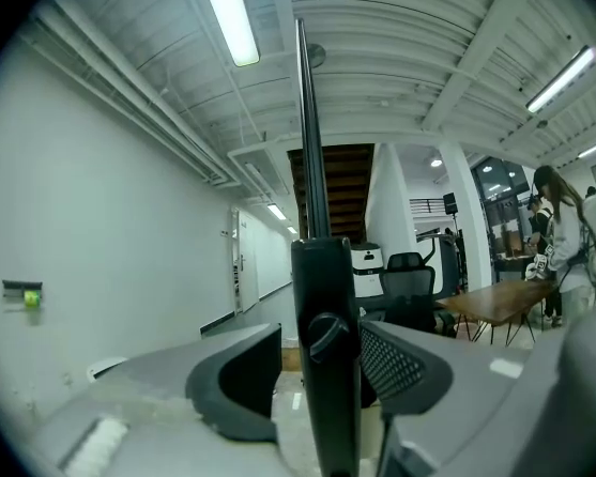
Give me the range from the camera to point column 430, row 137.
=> Point column 430, row 137 sits about 1.555 metres away.
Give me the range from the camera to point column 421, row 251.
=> Point column 421, row 251 sits about 1.824 metres away.
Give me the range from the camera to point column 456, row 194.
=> Point column 456, row 194 sits about 1.535 metres away.
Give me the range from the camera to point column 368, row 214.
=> Point column 368, row 214 sits about 2.947 metres away.
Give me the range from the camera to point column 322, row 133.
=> Point column 322, row 133 sits about 1.720 metres away.
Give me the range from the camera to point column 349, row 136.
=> Point column 349, row 136 sits about 1.750 metres away.
